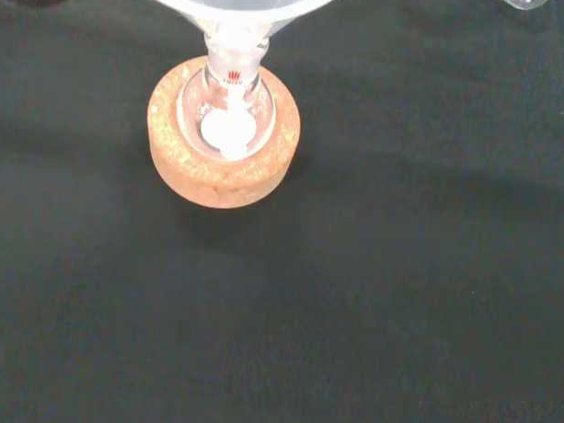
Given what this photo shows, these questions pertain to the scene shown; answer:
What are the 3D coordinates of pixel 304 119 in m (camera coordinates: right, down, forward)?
(0.013, -0.055, 0.335)

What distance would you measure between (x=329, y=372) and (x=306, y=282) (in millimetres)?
47

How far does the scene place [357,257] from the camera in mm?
307

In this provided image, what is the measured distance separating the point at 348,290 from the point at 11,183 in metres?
0.181

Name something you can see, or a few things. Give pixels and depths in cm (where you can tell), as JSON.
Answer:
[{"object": "cork ring", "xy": [224, 170]}, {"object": "funnel", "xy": [244, 10]}, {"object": "flask", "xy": [228, 109], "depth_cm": 26.9}]

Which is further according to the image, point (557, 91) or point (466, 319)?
point (557, 91)

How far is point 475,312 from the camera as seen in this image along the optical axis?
0.308m

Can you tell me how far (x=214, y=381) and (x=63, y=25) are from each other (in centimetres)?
22.0

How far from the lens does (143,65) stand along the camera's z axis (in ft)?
1.076

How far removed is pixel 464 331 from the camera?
0.302 m

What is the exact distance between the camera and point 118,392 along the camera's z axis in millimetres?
259

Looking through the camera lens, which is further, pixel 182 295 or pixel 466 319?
pixel 466 319

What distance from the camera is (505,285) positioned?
12.49 inches

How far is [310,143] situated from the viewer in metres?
0.329

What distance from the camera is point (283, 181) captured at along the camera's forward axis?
31.6 cm

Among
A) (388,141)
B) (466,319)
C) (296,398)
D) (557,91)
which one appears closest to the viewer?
(296,398)

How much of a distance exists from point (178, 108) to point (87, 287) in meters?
0.099

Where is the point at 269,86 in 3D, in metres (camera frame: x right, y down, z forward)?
(-0.007, -0.067, 0.301)
